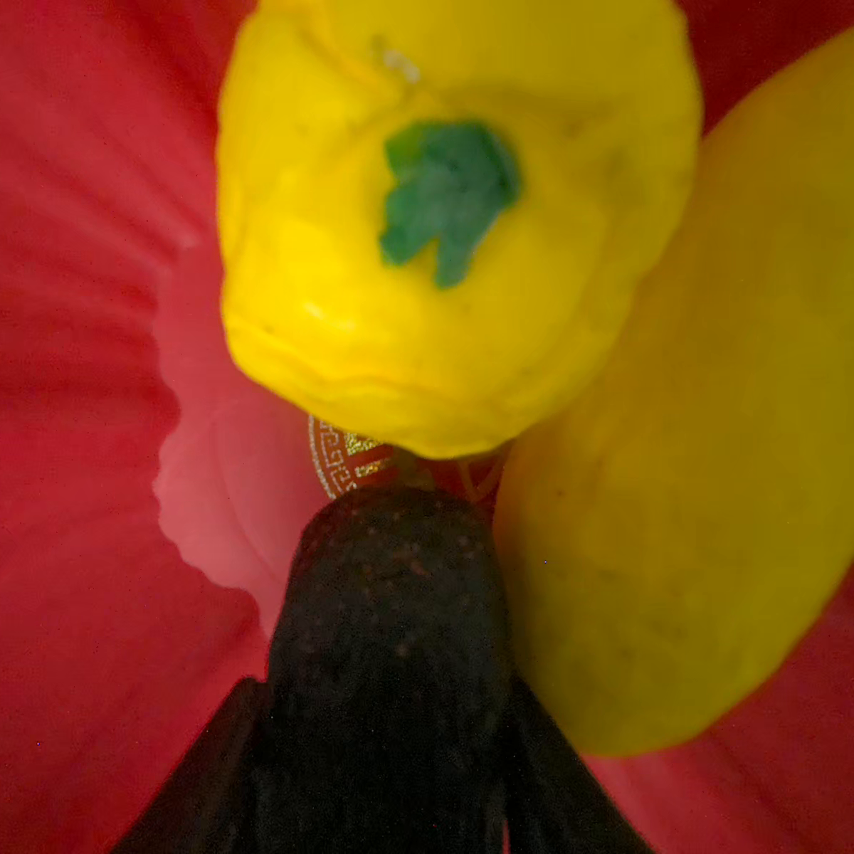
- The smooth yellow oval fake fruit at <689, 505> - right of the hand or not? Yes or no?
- yes
